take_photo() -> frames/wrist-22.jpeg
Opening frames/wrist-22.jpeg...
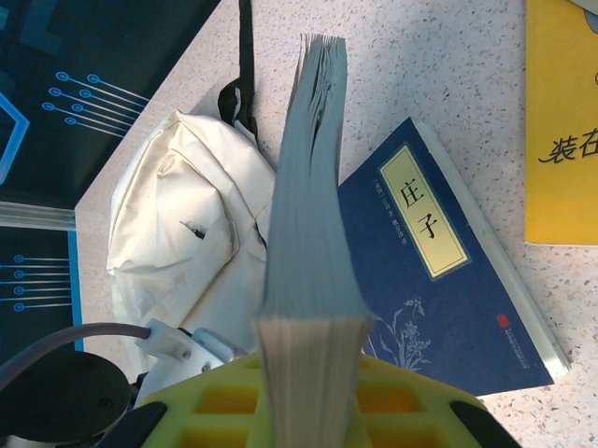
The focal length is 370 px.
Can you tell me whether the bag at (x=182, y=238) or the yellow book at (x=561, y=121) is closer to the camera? yellow book
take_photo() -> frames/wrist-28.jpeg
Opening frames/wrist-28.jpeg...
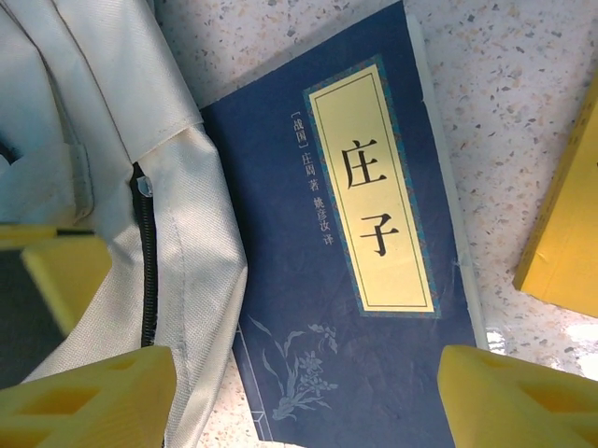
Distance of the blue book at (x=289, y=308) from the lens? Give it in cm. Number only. 17.8
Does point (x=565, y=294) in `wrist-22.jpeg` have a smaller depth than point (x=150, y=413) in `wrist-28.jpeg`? Nope
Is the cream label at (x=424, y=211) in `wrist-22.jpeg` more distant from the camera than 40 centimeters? Nope
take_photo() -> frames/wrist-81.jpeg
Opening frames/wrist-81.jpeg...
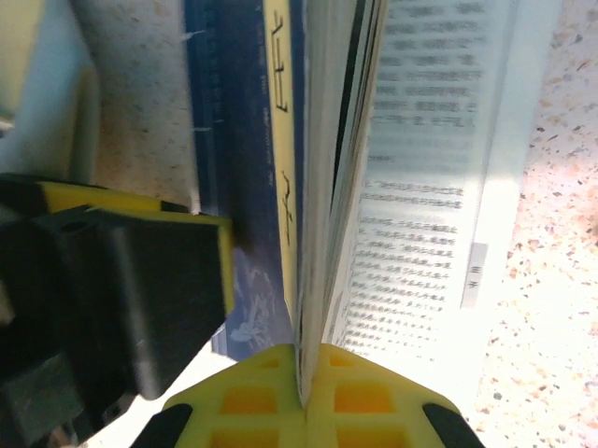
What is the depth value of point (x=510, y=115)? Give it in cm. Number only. 12.7
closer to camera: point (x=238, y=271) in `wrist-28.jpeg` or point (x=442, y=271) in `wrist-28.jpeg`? point (x=442, y=271) in `wrist-28.jpeg`
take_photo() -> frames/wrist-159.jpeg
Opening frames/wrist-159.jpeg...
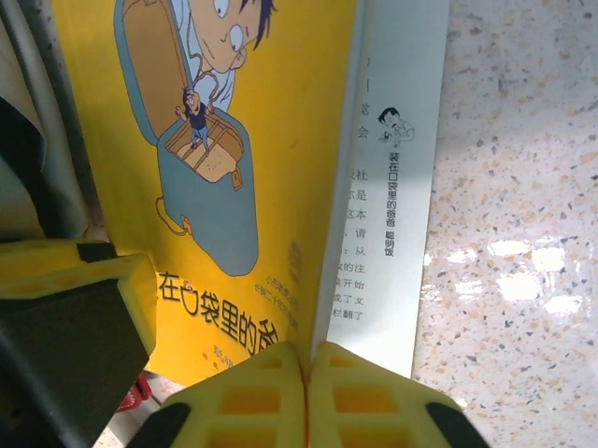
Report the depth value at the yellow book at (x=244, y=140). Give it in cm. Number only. 11.7
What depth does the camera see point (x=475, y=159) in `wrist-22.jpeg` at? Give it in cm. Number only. 26.4
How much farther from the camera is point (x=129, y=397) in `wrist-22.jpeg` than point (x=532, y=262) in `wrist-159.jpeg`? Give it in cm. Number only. 4.8
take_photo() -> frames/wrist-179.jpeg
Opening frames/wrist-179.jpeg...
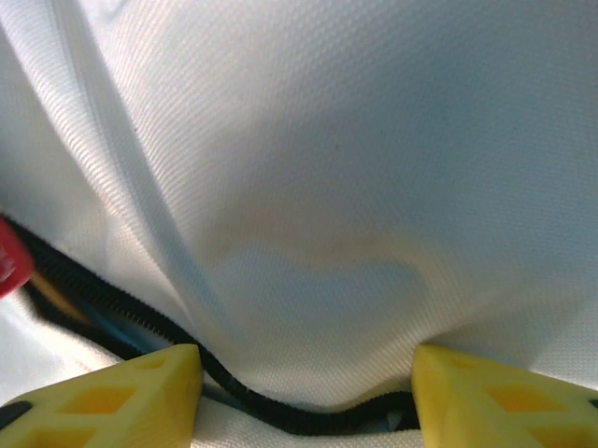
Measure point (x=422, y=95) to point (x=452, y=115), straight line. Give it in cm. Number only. 0.8
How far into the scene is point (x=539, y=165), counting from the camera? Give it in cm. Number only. 7.3
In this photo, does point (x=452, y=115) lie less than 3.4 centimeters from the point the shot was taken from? Nope
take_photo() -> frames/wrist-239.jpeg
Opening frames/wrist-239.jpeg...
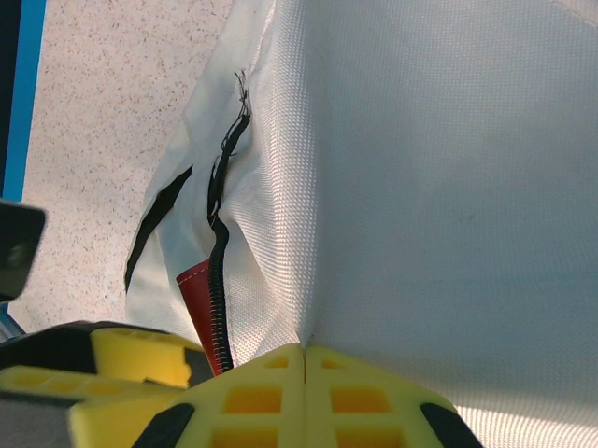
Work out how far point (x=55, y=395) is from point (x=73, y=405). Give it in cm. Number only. 1.1
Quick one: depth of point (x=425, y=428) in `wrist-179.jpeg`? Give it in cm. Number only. 8.5
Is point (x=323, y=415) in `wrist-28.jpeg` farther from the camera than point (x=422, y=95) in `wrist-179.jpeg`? Yep
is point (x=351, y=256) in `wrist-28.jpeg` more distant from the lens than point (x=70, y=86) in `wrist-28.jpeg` Nope
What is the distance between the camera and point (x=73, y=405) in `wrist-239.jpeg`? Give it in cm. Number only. 10.3
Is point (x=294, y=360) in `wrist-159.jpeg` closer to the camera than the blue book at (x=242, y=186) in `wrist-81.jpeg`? Yep
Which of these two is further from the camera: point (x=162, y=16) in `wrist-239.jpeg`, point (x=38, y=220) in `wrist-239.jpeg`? point (x=162, y=16) in `wrist-239.jpeg`
